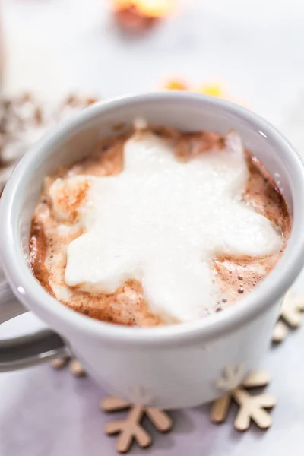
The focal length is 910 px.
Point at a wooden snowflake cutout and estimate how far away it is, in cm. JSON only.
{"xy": [133, 422], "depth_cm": 30.6}
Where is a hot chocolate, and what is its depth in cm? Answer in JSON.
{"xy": [157, 226], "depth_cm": 28.1}
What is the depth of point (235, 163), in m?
0.303
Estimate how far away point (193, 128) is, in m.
0.319
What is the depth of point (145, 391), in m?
0.284
